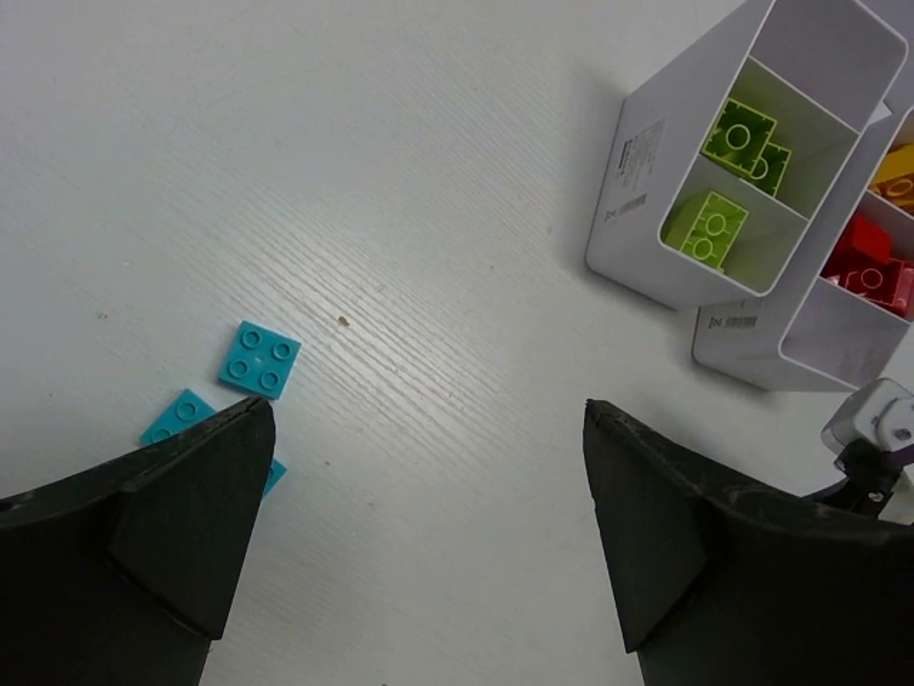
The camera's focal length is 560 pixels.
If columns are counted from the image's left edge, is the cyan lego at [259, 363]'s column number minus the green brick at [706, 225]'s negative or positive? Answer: Negative.
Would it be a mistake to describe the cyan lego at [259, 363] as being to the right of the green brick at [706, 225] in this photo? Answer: Yes.
